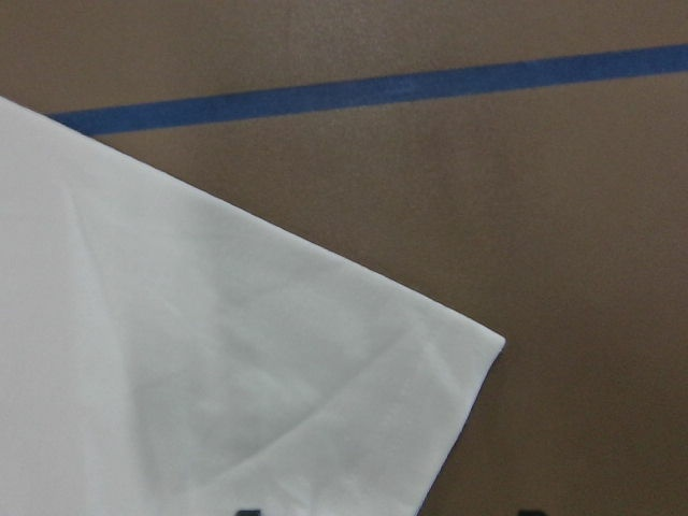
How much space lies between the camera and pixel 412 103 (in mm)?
175

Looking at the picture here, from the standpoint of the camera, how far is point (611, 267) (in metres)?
0.165

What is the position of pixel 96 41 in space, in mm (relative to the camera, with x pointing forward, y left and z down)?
(184, 92, -80)

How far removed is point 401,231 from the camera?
0.170 metres

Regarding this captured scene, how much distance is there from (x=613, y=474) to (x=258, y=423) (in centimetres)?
11.5

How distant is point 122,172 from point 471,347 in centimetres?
13.6

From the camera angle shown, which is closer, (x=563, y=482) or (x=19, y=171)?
(x=563, y=482)

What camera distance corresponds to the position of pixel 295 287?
16.9 centimetres

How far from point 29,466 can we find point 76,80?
136 mm

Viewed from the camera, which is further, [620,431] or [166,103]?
[166,103]

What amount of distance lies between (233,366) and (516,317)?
0.314 ft

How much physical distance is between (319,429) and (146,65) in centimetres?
14.3

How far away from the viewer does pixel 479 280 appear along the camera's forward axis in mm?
167

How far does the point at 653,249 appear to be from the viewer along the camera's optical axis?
16.5 cm

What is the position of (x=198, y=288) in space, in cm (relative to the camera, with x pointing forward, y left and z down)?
(17.1, 5.0, 1.1)

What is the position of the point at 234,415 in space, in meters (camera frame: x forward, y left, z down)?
(0.165, 0.037, 0.053)

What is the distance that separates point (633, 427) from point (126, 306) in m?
0.172

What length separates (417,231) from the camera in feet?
0.557

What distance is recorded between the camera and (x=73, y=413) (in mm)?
167

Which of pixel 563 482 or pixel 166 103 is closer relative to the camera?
pixel 563 482

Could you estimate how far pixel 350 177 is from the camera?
17.3 centimetres
